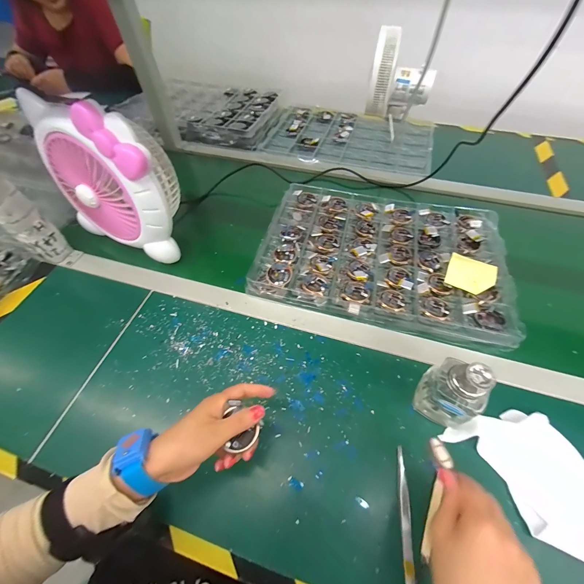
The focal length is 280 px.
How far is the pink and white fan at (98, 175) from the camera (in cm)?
49.5
